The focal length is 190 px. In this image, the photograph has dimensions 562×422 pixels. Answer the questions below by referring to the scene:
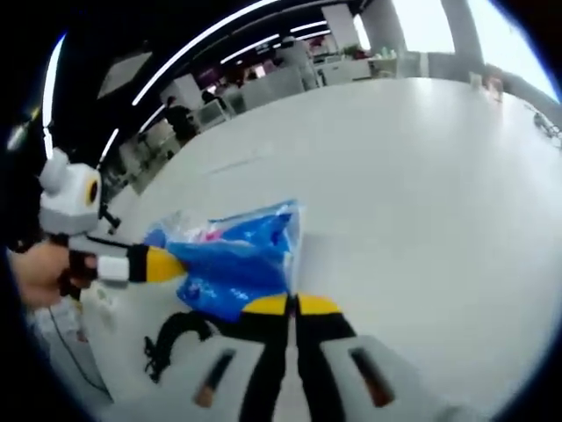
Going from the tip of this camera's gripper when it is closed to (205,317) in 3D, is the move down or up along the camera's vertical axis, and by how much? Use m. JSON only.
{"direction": "down", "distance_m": 0.046}

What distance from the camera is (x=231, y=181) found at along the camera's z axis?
0.326 meters

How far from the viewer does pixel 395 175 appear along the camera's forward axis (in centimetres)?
19.0

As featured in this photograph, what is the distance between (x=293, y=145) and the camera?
333 millimetres

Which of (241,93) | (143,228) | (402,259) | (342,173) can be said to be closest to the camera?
(402,259)

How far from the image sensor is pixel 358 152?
0.245 meters

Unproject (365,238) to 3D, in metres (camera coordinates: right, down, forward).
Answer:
(0.069, 0.023, 0.154)

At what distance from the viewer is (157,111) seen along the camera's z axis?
3.741 m

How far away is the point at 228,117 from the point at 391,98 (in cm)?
280.0

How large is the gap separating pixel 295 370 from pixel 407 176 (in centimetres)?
22.4

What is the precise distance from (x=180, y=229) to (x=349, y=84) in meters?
0.804

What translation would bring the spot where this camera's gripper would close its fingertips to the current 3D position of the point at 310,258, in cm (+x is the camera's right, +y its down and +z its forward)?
(0.8, -1.4, 3.4)

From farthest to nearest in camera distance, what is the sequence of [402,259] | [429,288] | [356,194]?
[356,194] → [402,259] → [429,288]

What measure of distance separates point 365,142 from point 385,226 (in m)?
0.164

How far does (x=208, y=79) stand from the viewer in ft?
8.162

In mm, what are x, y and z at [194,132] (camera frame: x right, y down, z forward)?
(-1803, -1542, 2928)

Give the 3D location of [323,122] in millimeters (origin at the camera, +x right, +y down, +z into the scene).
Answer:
(77, -202, 371)

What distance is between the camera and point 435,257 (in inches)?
4.46

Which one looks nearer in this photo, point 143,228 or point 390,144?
point 390,144

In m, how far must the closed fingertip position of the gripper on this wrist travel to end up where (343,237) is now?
0.062

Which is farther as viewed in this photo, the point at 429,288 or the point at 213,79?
the point at 213,79

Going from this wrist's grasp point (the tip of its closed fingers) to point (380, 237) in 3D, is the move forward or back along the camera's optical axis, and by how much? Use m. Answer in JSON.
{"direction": "forward", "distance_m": 0.021}

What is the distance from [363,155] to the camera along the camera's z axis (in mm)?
238

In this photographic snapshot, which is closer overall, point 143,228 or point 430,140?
point 430,140

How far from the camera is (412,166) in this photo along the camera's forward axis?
18.9 cm

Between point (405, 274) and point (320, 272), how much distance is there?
0.236 feet

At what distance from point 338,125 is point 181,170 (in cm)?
54.0
